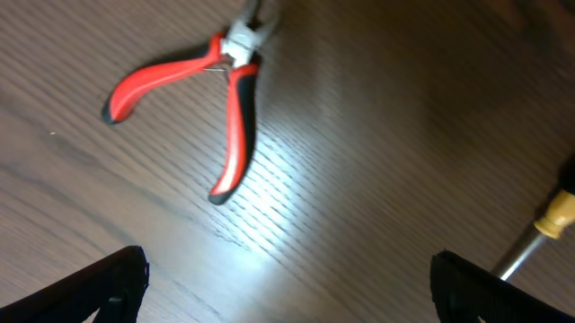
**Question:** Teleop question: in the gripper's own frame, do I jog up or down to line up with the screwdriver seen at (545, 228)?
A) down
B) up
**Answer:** A

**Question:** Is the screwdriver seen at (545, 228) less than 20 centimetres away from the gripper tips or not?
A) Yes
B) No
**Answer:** A

